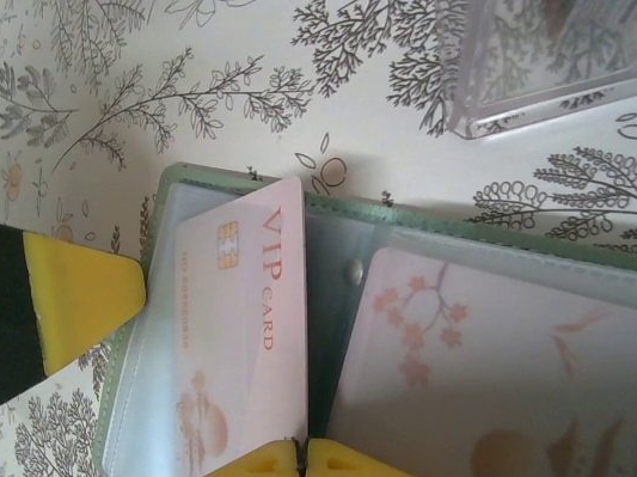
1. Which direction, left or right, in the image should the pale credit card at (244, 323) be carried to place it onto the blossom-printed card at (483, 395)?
right
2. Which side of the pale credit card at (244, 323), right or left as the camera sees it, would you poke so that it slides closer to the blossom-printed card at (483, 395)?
left
